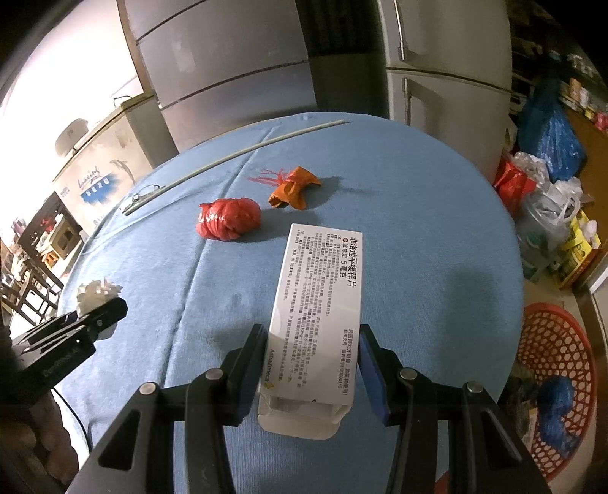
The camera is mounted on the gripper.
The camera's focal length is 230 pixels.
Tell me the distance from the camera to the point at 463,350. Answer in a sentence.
I'd estimate 0.146 m.

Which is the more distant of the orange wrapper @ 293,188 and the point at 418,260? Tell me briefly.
Probably the orange wrapper @ 293,188.

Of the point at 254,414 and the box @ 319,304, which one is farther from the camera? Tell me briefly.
Looks like the point at 254,414.

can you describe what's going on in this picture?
a black gripper is holding a white box with chinese writing over a table with a blue cloth. a red bundle, a small orange item and a long thin stick are also on the table, and part of another gripper holding something white and crumpled shows at the left. around the table there are metallic cabinet or fridge doors, a chest with a dolphin on it, and a cluttered corner with plastic bags and a red basket.

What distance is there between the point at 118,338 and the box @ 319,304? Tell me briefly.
Looks like 0.266 m.

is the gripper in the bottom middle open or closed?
it's closed around a white box, with the jaws held apart by it.

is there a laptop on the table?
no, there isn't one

